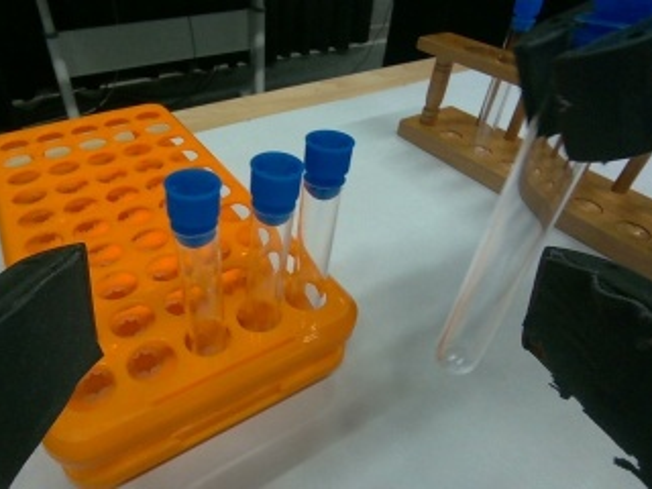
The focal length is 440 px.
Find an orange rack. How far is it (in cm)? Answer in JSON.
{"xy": [78, 170], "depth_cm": 26.1}
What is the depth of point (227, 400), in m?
0.166
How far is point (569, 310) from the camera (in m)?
0.075
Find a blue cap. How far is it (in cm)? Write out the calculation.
Pixel: (192, 184)
Edge pixels: (192, 170), (192, 245)
Size in pixels = 245 - 170 = 75 px
Physical size ≈ 2.2 cm
Depth = focal length * physical size / size in pixels = 440 * 2.2 / 75 = 12.9 cm
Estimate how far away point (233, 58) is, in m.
2.237
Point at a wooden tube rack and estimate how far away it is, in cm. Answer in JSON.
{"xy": [630, 227], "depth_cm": 28.3}
